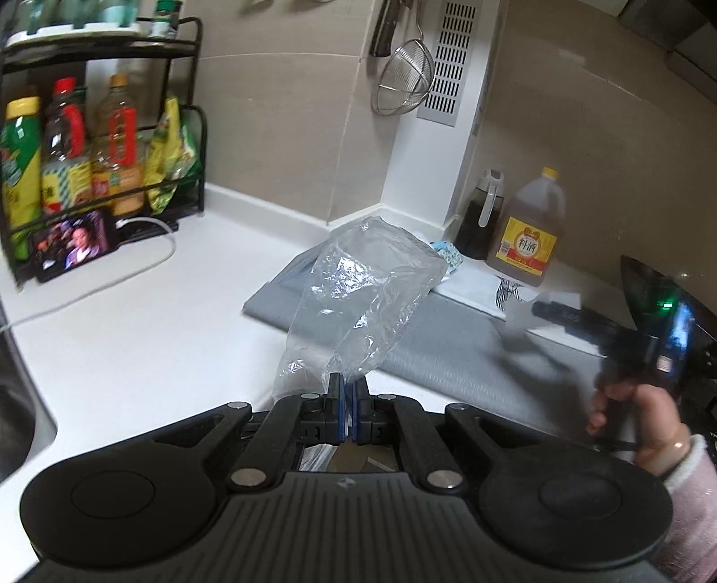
**Question:** For this image, determine the depth of the surface at (421, 194). (Unit: millimeters) Reply in plain English.
**Answer:** 680 mm or so.

**Question:** Depth difference? the surface at (291, 92) vs. the surface at (131, 424). (Unit: millimeters) Reply in plain English.
**Answer:** Just about 233 mm.

**Question:** Tell me the distance from the camera to the surface at (145, 288). (Unit: millimeters) Reply in plain English.
**Answer:** 399 mm, roughly.

**Question:** Ranking the surface at (469, 88) and the surface at (312, 69) by distance from the camera, which comes out farther? Reply in plain English.
**Answer:** The surface at (469, 88) is deeper.

**Question:** Is the surface at (215, 137) nearer than 200 mm to the camera or not?
**Answer:** no

**Question:** In three-dimensional space, how far apart are the surface at (131, 424) and the surface at (312, 69) (millimeters)? Reply in plain English.
**Answer:** Close to 536 mm.

